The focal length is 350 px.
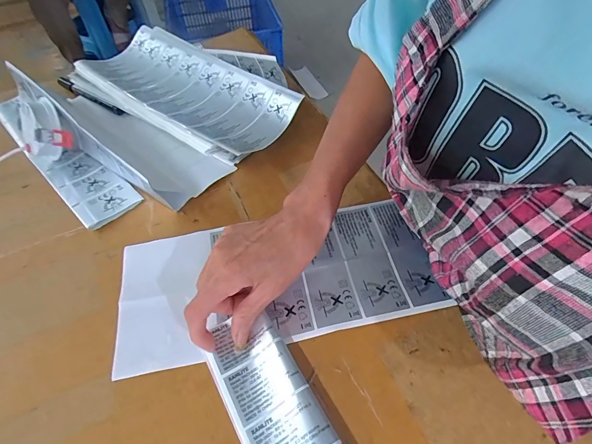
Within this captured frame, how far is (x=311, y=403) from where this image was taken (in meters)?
0.26

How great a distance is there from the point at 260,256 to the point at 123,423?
0.16 meters

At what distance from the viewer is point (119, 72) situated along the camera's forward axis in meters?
0.52

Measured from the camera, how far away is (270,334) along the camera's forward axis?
292 millimetres

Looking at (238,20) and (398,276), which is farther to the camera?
(238,20)

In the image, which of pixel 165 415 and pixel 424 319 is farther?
pixel 424 319

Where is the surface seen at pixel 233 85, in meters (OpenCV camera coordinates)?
(-0.084, -0.181, 0.471)

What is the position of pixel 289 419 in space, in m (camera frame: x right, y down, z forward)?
(-0.005, 0.143, 0.255)

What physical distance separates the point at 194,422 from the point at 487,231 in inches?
9.65

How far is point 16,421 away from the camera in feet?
0.89

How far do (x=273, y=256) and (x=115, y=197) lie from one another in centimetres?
22.8

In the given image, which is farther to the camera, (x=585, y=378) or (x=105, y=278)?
(x=105, y=278)

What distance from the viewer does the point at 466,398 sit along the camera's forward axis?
265 mm

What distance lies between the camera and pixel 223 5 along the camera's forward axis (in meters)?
2.04

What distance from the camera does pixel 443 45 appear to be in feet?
0.64

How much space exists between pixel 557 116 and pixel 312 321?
22.2 cm

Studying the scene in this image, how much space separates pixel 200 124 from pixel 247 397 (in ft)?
1.03

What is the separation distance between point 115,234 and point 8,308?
0.11m

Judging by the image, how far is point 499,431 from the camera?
25.2 cm

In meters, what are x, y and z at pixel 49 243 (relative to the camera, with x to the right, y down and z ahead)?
(-0.257, 0.023, 0.369)

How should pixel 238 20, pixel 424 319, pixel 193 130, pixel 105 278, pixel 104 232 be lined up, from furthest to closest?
1. pixel 238 20
2. pixel 193 130
3. pixel 104 232
4. pixel 105 278
5. pixel 424 319

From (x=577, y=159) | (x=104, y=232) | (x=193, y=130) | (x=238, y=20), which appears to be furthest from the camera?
(x=238, y=20)

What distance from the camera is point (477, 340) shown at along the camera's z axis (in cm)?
25.2
